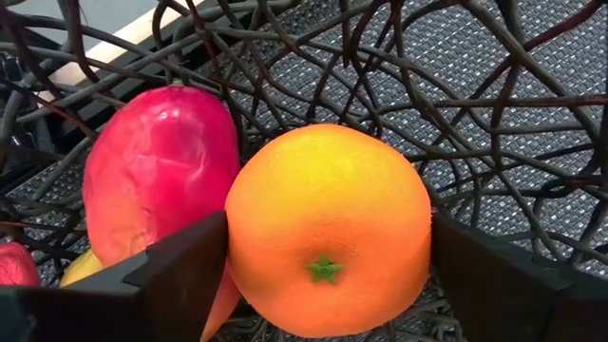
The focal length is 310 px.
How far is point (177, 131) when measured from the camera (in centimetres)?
12.1

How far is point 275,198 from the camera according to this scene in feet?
0.298

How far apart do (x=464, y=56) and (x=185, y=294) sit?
18.5 cm

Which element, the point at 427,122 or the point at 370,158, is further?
the point at 427,122

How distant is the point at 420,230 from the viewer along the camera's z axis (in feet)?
0.304

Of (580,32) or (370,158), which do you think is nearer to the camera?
(370,158)

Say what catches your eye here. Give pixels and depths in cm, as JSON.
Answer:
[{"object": "red-pink fruit", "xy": [161, 180], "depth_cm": 11.6}, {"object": "orange", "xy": [328, 228], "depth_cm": 8.8}]

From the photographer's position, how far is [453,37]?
0.176 meters

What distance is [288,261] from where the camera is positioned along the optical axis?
0.092m

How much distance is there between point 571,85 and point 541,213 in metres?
0.077

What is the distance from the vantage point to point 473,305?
0.081 metres

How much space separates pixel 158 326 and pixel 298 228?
41 millimetres

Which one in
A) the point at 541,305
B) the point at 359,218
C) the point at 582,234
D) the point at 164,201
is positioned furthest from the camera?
the point at 582,234

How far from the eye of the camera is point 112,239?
11.7cm

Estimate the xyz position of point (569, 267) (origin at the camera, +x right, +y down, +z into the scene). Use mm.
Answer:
(59, 21, 67)

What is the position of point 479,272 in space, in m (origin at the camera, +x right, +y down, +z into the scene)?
(0.044, 0.025, 0.078)

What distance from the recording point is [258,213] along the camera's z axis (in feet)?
0.302

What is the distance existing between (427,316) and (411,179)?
116 millimetres
